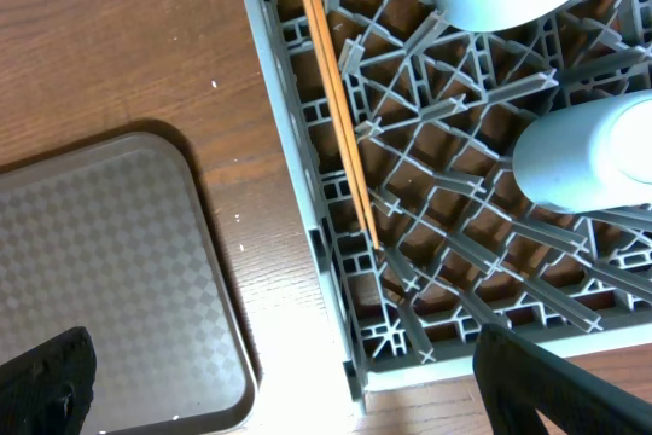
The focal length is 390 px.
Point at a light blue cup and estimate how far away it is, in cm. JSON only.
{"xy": [592, 157], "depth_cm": 20.6}
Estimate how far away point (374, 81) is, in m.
0.312
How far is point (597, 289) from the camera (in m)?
0.320
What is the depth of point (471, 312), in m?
0.311
